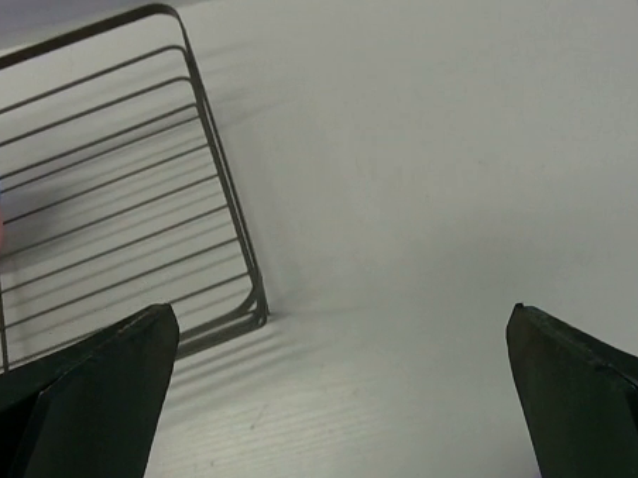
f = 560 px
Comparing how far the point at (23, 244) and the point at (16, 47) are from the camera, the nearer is the point at (23, 244).
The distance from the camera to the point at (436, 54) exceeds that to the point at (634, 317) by 4 inches.
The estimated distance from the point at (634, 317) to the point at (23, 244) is 19 inches.
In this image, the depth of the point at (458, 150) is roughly 18 inches.
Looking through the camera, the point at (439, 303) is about 16 inches away.
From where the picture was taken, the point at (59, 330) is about 17 inches away.
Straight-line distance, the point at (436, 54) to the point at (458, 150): 4 inches.
